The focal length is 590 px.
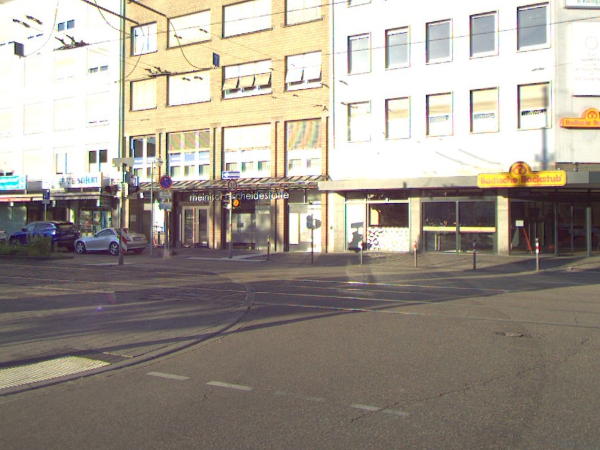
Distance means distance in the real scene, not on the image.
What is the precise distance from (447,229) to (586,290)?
17641 mm

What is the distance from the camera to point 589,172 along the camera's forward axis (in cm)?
2191

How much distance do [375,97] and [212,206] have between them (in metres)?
10.1

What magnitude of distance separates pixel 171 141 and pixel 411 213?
14.0 m

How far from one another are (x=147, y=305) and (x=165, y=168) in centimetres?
1833

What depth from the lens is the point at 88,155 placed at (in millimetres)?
34792

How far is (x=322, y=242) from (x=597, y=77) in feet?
42.3

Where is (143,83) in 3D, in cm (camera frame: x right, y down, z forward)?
(-914, -792, 3310)

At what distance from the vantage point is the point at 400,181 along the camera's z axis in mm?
26134

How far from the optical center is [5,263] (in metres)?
16.4

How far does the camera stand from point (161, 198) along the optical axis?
2668cm

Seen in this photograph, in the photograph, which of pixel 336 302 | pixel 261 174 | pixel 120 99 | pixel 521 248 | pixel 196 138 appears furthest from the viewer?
pixel 120 99

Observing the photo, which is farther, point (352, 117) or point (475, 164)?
point (352, 117)

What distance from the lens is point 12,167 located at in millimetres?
35772

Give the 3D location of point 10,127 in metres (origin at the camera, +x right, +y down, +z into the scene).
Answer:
(-19.83, -6.41, 38.10)

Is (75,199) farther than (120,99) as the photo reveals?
Yes

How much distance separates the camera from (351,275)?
14295mm

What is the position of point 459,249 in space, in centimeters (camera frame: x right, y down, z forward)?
(631, 91, 2440)

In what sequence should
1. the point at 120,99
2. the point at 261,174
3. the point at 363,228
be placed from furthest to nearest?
1. the point at 120,99
2. the point at 261,174
3. the point at 363,228

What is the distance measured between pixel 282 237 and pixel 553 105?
1304 cm

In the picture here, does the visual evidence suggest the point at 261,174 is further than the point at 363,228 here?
Yes

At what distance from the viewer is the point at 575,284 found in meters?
13.4

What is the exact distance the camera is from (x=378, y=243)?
26.8 m
